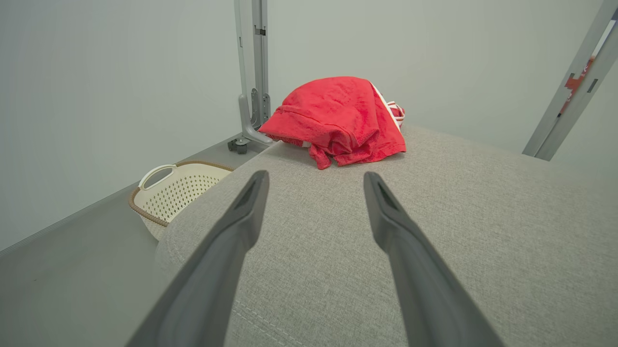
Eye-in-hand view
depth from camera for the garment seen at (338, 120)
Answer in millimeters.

339

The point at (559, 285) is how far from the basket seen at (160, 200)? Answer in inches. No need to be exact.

31

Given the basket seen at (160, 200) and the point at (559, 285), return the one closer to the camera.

point at (559, 285)

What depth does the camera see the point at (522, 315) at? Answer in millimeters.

185

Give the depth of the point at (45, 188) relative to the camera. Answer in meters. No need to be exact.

0.53

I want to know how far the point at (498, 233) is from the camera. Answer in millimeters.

249

